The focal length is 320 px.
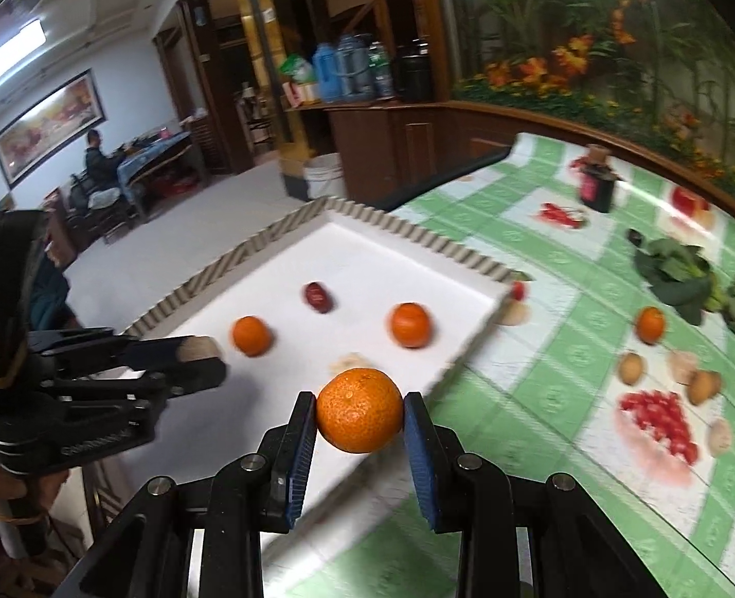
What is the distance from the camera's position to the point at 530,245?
1.031ft

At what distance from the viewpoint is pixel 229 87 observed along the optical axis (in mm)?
2816

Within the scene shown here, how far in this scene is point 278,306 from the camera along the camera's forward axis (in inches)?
10.92

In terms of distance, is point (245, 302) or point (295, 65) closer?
point (245, 302)

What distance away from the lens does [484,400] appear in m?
0.20

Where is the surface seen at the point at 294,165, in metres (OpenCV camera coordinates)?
(-0.524, -0.993, 2.159)

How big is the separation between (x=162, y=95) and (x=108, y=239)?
91.34 inches

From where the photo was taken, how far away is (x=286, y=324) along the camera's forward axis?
26.1cm

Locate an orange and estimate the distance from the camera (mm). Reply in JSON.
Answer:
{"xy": [359, 409], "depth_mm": 106}

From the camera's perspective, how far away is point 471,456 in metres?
0.08

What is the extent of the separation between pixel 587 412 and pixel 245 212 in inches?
103.71

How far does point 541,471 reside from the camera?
0.497 feet

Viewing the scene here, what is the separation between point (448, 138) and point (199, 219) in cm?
225.8

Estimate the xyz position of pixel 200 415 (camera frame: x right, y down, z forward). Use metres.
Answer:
(-0.126, 0.086, 0.204)

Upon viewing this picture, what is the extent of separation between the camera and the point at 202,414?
204 mm

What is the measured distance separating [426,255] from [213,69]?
3.81 meters

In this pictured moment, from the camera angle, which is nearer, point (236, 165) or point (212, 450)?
point (212, 450)

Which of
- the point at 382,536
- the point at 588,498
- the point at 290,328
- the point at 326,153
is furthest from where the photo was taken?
the point at 326,153
